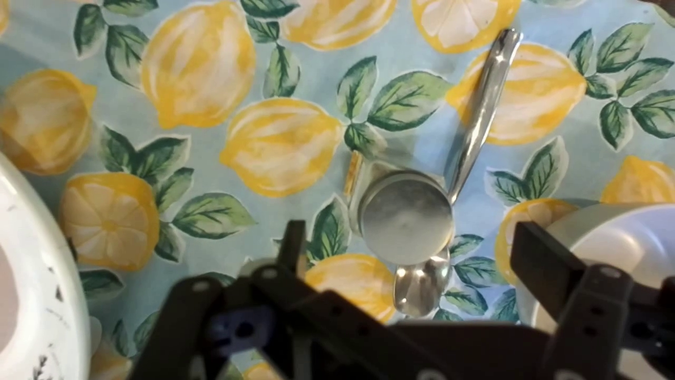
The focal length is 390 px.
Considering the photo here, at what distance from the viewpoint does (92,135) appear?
0.26 meters

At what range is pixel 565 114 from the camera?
0.27m

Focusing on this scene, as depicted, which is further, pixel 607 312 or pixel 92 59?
pixel 92 59

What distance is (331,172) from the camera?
0.27 m

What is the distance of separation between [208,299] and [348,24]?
20.5 centimetres

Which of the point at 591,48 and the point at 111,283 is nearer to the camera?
the point at 591,48

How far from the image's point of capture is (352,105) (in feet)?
0.86

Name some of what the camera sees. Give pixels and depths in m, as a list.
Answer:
- lid (405, 219): 0.174 m

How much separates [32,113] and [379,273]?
0.870 ft

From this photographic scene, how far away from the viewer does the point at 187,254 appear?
28.4 centimetres

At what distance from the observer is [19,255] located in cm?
27.4

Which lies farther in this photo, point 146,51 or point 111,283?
point 111,283

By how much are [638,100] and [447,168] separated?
0.448ft

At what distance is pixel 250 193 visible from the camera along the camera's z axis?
0.28 m

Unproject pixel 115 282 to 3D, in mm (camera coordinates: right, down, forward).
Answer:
(-166, 68, 287)

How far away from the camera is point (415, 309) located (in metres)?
0.27

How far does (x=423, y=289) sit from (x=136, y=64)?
0.24 m

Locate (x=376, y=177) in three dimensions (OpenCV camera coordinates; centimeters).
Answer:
(1.8, -0.6, 18.5)
